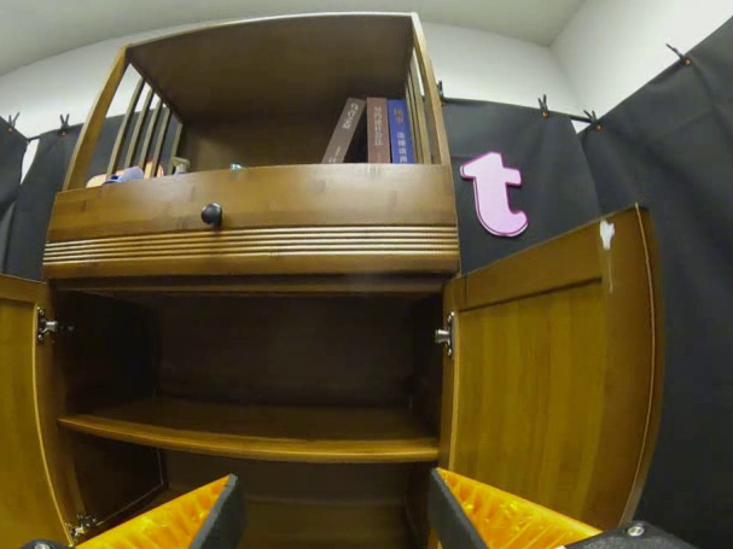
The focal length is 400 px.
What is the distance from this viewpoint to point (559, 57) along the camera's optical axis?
2054mm

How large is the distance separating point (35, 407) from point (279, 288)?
0.40 m

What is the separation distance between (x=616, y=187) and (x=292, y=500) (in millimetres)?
1409

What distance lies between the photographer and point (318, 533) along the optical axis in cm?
57.3

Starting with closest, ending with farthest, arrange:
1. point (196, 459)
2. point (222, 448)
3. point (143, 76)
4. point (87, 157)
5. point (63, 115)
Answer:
point (222, 448) → point (87, 157) → point (143, 76) → point (196, 459) → point (63, 115)

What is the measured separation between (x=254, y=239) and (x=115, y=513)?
63.5 centimetres

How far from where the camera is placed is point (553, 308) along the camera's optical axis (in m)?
0.23

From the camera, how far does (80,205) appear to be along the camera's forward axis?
41.1cm

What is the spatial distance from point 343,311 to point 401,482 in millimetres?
470

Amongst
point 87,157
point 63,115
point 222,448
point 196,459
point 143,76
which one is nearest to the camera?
point 222,448

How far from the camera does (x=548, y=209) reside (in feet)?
3.54

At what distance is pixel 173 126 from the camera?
87.1 centimetres

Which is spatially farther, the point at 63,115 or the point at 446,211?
the point at 63,115

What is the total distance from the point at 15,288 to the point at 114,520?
0.51 meters

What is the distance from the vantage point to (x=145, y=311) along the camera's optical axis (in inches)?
28.39

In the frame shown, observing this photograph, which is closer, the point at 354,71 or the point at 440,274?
the point at 440,274

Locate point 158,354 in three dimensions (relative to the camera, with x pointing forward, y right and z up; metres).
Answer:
(0.755, -0.466, -0.201)

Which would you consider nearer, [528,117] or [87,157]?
[87,157]

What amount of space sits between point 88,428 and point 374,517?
591 millimetres

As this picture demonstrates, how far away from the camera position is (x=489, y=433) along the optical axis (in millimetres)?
305

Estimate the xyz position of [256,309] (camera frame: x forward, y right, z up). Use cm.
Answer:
(80.2, -23.7, -8.5)

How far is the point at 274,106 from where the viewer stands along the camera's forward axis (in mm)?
870

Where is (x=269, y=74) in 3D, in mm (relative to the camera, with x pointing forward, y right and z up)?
(739, -204, 519)
